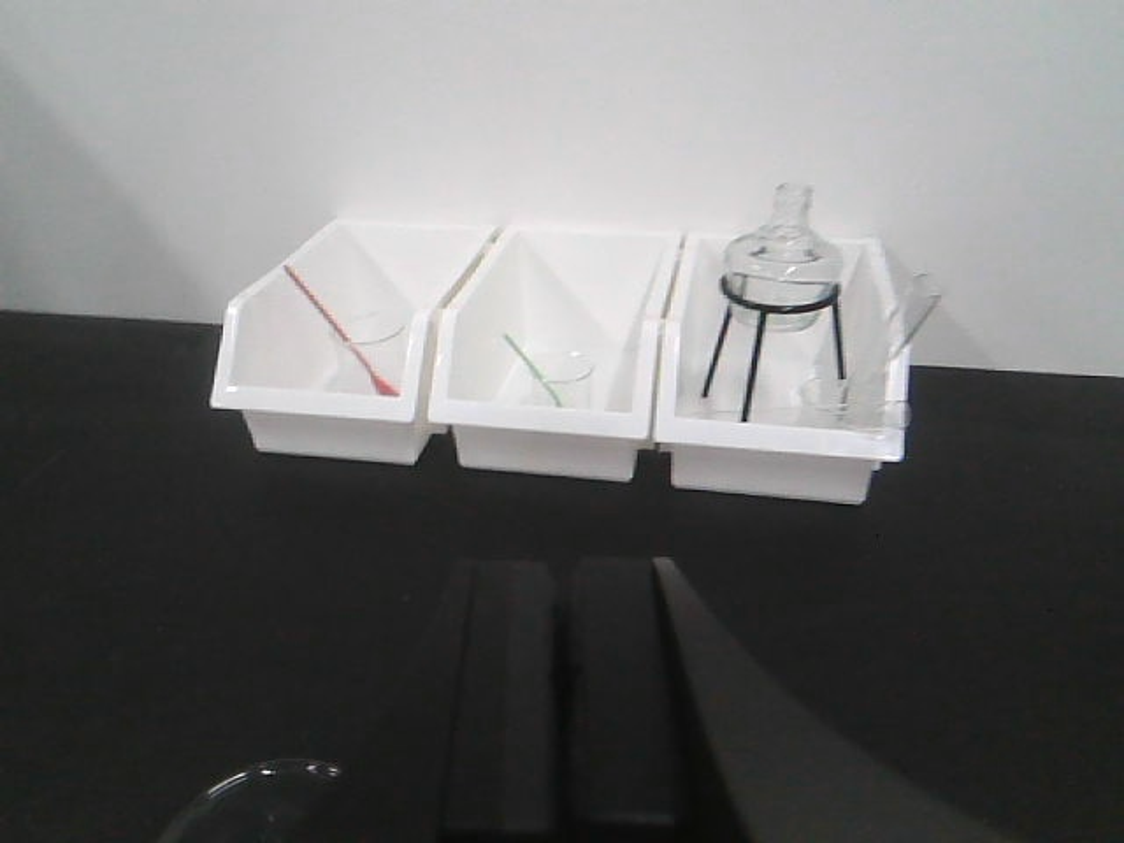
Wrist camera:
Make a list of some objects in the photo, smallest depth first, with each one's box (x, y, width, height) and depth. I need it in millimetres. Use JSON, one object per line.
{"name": "white plastic bin", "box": [655, 235, 253, 269], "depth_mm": 546}
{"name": "clear glass flask", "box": [724, 183, 119, 147], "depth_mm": 568}
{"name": "black metal tripod stand", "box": [702, 276, 145, 146], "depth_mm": 569}
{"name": "clear glass beaker", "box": [330, 307, 79, 88], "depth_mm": 665}
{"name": "white plastic bin", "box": [211, 220, 281, 244], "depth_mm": 683}
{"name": "white plastic bin", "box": [430, 227, 250, 254], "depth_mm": 754}

